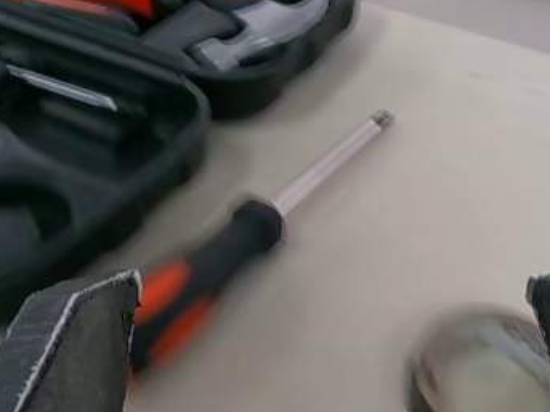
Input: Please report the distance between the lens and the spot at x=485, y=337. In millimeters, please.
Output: 206 mm
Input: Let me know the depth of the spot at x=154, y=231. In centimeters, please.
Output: 25 cm
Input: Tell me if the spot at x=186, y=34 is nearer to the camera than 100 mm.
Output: nope
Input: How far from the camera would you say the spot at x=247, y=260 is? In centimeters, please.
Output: 22 cm
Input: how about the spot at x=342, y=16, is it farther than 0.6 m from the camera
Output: nope
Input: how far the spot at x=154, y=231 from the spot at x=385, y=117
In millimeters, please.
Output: 126 mm
